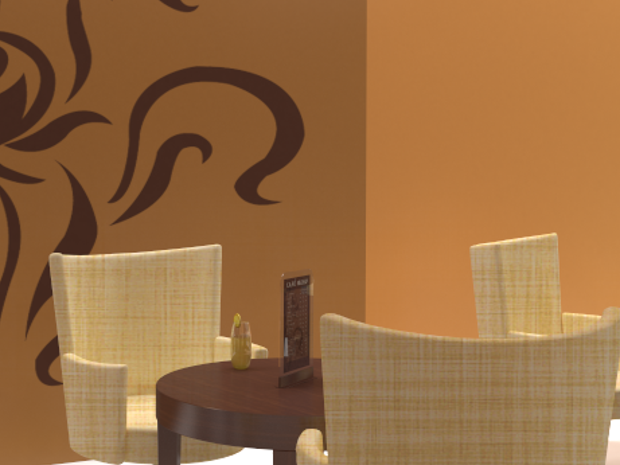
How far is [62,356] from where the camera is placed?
4.06m

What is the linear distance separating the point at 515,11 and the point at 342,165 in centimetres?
125

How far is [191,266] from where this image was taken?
452cm

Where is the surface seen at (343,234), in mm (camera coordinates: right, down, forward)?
(151, 7, 5459)

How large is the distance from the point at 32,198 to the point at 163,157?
59 centimetres

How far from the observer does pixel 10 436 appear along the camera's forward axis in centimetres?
474

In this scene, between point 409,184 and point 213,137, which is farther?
point 409,184

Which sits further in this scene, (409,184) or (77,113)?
(409,184)

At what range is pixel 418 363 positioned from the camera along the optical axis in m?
2.54

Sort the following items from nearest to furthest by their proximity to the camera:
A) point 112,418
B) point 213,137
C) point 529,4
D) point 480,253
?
point 112,418
point 480,253
point 213,137
point 529,4

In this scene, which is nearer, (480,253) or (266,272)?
(480,253)

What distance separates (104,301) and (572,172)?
2.76 m

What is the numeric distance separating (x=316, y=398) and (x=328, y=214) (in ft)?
6.83

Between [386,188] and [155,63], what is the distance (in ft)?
4.20

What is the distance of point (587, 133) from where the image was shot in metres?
6.15

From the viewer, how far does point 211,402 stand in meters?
3.33

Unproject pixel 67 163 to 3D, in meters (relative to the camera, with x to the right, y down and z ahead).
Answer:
(-0.98, -0.28, 4.78)

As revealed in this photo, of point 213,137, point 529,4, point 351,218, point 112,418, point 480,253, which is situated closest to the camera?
point 112,418

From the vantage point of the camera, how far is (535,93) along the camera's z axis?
19.6ft

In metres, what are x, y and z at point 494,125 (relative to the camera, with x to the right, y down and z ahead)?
(0.89, -0.52, 5.85)

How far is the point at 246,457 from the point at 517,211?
1.79 m

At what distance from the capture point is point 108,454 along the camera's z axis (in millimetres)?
3914

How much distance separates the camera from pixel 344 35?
5397mm
